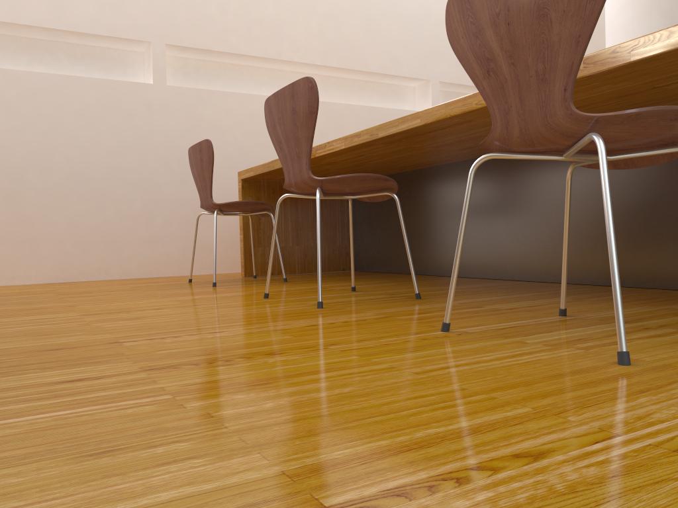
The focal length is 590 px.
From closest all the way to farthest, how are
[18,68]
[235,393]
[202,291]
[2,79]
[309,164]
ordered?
[235,393], [309,164], [202,291], [2,79], [18,68]

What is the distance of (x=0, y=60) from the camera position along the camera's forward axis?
344 centimetres

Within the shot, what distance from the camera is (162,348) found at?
1.13 metres

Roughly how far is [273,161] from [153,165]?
112 cm

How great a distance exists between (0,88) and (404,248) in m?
2.41

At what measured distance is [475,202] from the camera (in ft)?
8.94

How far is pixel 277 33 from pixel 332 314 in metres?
3.05

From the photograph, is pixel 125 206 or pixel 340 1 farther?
pixel 340 1

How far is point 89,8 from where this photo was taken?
3477 mm

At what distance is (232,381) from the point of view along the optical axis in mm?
838

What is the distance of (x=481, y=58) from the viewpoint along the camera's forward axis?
3.70 feet

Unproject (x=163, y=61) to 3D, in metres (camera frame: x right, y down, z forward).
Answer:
(-1.10, -1.21, 3.69)

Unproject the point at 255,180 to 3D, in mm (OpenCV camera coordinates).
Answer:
(-482, -425, 3380)

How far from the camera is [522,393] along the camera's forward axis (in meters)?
0.73

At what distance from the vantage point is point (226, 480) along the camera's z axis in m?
0.49

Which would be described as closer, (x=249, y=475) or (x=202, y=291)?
(x=249, y=475)

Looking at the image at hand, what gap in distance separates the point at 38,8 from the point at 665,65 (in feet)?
10.9

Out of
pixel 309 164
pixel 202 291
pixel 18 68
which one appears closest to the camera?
pixel 309 164

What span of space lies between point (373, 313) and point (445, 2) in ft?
13.1

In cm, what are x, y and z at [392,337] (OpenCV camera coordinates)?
(11, 17, 118)

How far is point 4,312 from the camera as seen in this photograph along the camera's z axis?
1864mm

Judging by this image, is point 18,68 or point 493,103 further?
point 18,68

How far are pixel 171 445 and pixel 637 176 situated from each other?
193 cm
